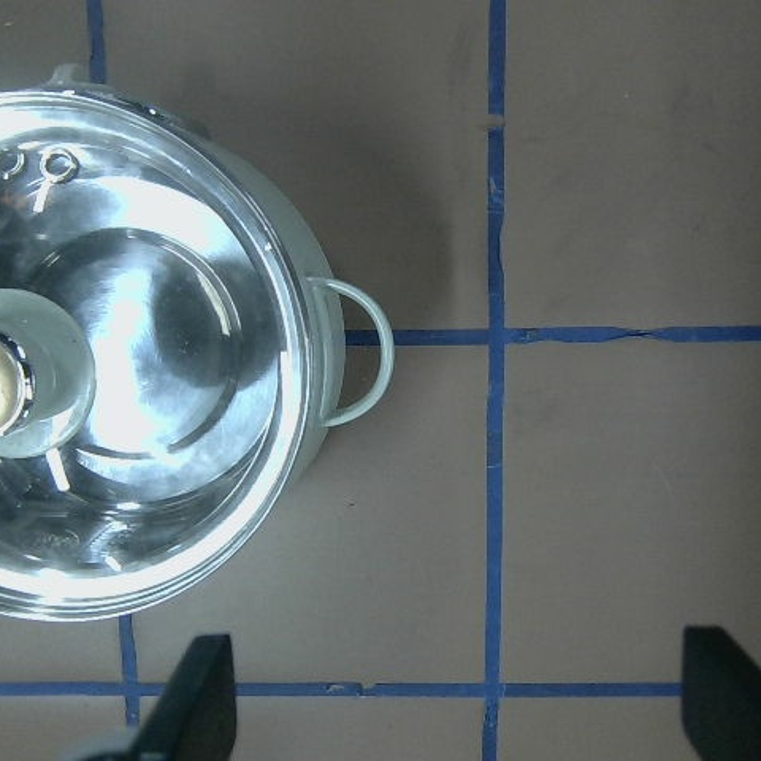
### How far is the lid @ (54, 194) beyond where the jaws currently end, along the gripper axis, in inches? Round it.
9 in

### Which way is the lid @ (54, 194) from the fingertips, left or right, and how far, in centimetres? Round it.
left 19 cm

